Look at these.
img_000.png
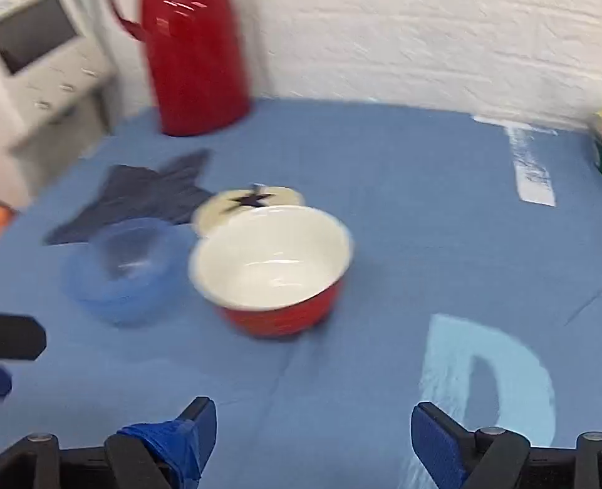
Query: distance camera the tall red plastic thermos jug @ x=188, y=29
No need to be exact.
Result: 0.54 m
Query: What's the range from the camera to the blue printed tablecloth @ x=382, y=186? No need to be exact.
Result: 0.47 m
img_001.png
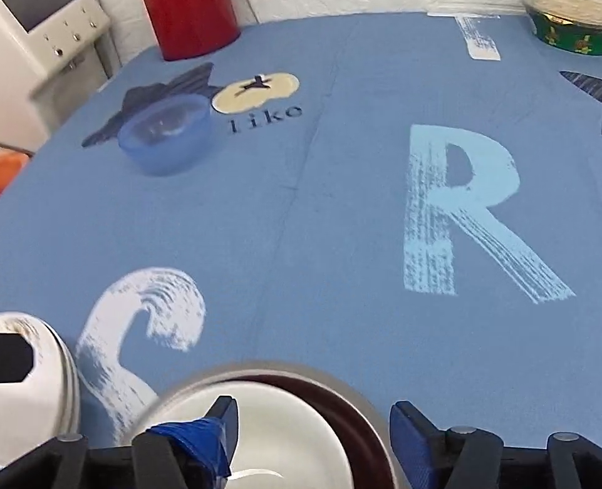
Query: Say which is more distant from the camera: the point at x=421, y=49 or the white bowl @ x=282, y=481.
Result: the point at x=421, y=49
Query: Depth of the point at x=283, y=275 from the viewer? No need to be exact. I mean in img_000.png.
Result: 0.36 m
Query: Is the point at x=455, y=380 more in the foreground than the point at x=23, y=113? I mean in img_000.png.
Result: yes
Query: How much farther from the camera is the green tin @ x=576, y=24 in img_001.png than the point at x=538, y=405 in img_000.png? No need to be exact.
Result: 0.22 m
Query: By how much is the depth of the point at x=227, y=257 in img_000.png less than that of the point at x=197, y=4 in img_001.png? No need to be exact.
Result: 0.31 m
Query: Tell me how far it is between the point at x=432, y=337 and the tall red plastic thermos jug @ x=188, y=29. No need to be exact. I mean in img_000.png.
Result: 0.47 m
